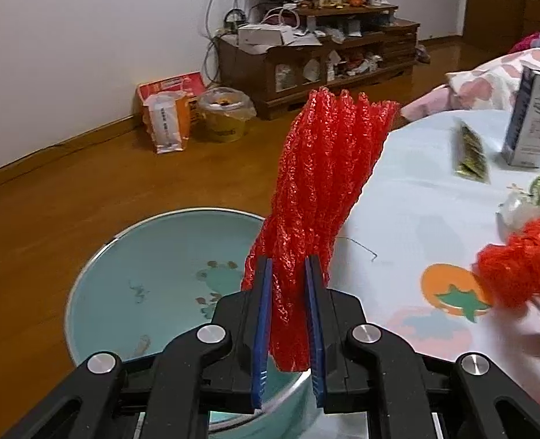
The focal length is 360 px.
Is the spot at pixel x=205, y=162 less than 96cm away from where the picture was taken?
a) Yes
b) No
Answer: b)
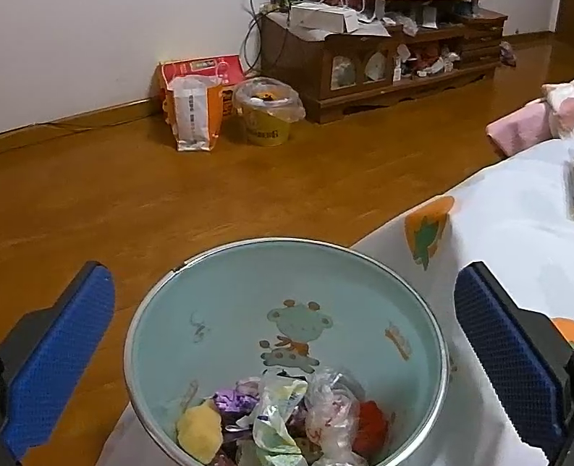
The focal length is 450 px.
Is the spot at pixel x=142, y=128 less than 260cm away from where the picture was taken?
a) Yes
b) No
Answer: a)
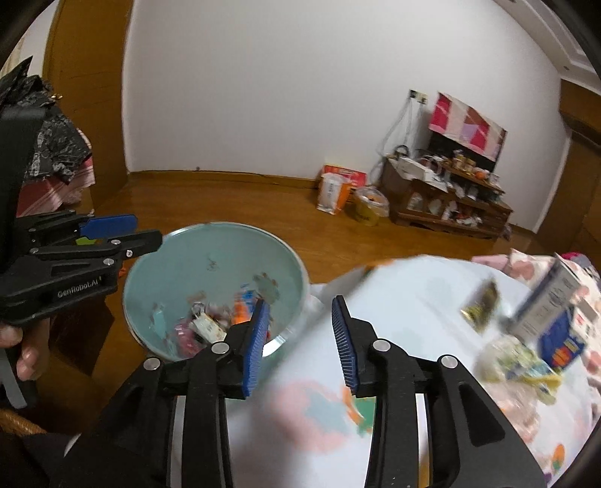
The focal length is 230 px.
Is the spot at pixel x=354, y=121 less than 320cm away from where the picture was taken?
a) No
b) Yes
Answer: b)
